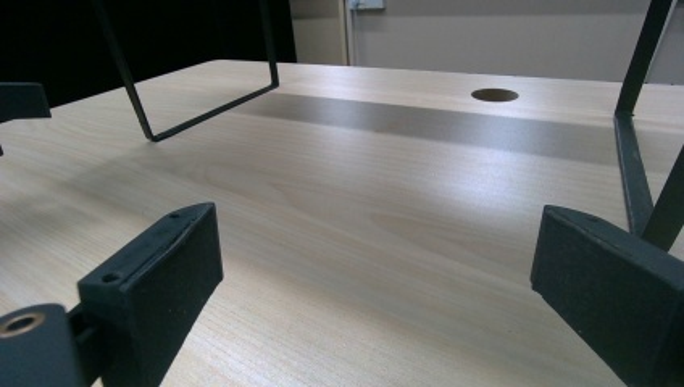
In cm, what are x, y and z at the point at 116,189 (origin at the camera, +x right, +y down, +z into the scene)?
(-15.2, -0.3, 23.6)

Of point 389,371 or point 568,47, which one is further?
point 568,47

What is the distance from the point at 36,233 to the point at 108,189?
4.8 centimetres

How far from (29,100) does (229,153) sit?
11.9 cm

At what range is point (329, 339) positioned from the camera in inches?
5.12

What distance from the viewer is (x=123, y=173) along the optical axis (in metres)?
0.255

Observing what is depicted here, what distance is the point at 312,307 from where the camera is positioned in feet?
0.470

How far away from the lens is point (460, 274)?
152 mm

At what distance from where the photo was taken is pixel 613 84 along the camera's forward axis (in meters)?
0.346

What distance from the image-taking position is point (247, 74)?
475 millimetres

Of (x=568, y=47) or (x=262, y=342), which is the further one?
(x=568, y=47)

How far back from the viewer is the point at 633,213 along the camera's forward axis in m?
0.173

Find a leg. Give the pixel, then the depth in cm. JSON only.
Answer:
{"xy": [636, 176], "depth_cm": 20.1}

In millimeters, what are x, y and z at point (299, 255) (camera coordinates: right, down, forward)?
(-20, 30, 169)

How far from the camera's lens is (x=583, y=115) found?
28.8 centimetres

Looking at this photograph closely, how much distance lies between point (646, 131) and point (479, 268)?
0.206 meters

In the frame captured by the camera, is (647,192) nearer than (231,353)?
No

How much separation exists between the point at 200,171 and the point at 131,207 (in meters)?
0.051
